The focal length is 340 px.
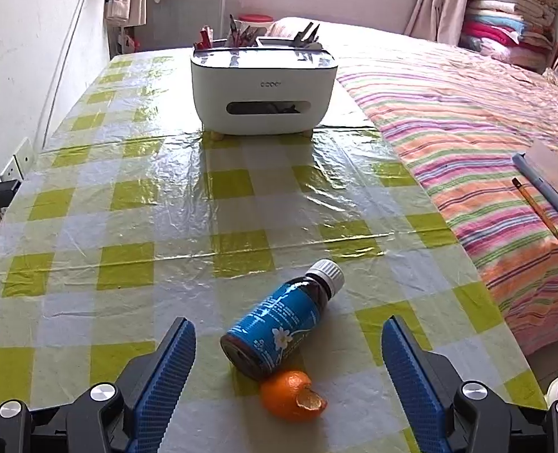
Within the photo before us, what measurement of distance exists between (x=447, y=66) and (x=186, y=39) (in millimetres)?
1493

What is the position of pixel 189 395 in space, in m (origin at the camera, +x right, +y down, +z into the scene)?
(-0.066, 0.122, 0.222)

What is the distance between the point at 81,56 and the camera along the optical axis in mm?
1009

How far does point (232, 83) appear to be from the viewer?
40.8cm

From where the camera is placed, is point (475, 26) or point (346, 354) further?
point (475, 26)

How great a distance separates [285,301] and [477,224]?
0.316 metres

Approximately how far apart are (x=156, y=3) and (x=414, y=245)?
6.486ft

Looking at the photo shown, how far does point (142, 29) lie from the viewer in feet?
5.419

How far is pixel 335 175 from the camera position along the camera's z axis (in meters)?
0.439

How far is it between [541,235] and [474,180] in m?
0.137

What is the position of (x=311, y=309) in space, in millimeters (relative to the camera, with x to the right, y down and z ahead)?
(24, 61, 245)

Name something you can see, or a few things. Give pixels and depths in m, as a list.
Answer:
- yellow-checked tablecloth [152, 220]: 0.351 m
- partly peeled tangerine [292, 396]: 0.199 m
- brown medicine bottle [283, 320]: 0.231 m

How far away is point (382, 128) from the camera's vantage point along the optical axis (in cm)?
60.3

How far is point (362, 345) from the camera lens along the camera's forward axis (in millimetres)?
264

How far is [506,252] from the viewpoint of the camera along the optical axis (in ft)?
1.213

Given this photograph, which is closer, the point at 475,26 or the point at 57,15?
the point at 57,15

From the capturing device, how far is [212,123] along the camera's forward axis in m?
0.451
